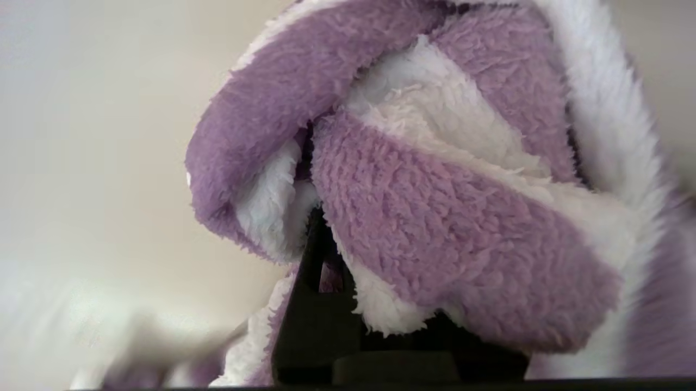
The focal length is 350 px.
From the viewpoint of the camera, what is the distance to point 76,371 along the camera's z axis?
180mm

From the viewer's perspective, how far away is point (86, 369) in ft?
0.595

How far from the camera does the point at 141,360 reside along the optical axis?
7.25 inches

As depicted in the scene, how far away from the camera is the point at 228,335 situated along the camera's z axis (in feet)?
0.576

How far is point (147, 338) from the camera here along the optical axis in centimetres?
18.2

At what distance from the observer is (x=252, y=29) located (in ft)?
0.513

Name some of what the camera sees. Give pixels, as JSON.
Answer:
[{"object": "towel", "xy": [435, 206]}]
